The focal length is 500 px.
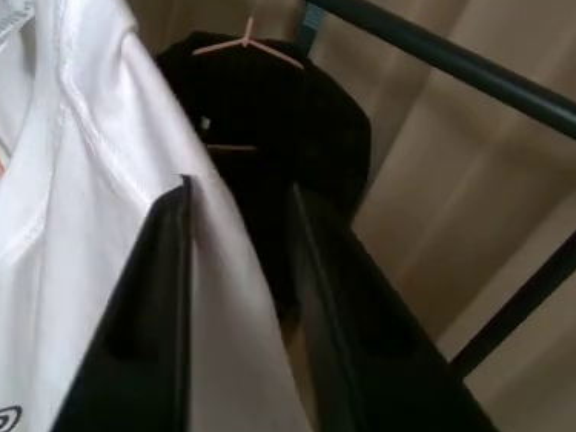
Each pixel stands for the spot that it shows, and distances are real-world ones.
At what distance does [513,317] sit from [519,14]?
32.0 centimetres

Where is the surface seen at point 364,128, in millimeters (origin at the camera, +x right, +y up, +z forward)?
(108, 127, 749)

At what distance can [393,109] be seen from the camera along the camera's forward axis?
2.374ft

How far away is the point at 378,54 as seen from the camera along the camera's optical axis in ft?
2.27

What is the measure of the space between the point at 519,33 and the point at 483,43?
3.8cm

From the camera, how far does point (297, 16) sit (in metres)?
0.72

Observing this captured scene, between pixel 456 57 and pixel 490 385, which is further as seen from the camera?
pixel 490 385

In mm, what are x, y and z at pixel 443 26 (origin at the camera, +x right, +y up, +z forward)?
(180, 224, 624)

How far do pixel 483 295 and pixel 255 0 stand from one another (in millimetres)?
544

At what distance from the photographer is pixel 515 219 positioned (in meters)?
0.68

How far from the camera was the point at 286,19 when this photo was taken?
73.2cm

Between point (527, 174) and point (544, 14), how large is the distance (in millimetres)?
181

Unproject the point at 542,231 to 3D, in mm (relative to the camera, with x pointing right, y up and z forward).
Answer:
(310, -20, 667)

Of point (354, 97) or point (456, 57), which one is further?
point (354, 97)

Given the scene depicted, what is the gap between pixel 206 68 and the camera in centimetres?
61.7

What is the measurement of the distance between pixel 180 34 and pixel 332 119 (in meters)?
0.33

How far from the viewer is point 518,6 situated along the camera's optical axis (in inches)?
22.31

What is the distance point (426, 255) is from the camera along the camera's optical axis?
0.79m

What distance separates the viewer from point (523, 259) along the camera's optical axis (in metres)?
0.70

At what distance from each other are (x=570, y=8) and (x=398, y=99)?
8.60 inches
